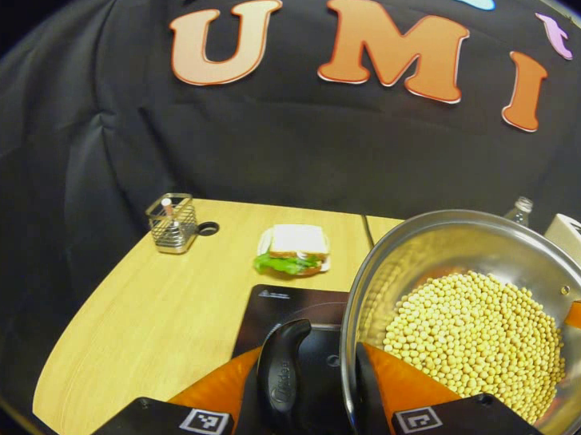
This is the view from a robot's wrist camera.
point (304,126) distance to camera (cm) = 59.6
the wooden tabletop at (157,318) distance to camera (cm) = 34.3
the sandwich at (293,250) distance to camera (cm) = 46.2
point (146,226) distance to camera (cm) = 74.5
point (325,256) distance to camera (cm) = 47.1
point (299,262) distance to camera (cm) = 44.6
